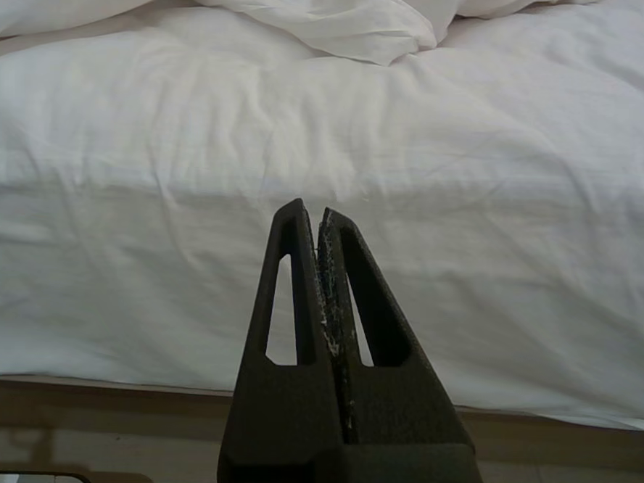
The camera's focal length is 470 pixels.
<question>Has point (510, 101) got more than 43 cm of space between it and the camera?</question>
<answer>no</answer>
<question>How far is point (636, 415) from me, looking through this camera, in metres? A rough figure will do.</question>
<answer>approximately 0.41 m</answer>
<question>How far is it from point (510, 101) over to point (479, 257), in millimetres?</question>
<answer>approximately 113 mm</answer>
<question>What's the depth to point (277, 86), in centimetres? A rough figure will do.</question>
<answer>approximately 36 cm</answer>
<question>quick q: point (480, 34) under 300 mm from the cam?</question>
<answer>no</answer>
